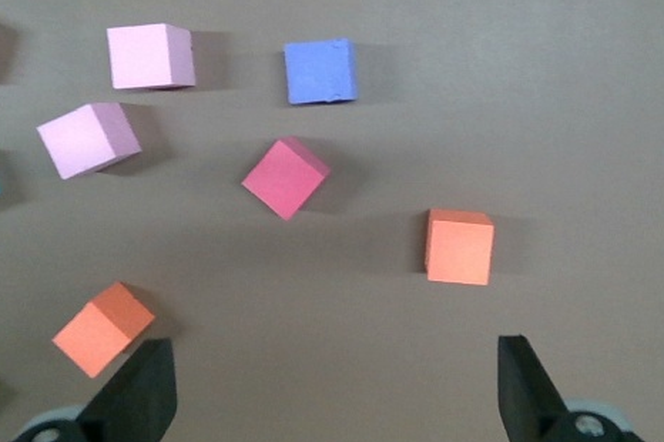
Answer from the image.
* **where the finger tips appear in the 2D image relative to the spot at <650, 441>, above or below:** Above
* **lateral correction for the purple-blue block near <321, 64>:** Left
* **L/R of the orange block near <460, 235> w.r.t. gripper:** Right
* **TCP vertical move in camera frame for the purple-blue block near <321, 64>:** Up
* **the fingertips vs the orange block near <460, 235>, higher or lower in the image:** Lower
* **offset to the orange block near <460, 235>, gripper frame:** 100 mm right, 74 mm down, 373 mm forward
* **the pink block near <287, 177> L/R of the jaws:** Left
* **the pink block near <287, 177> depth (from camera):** 545 mm
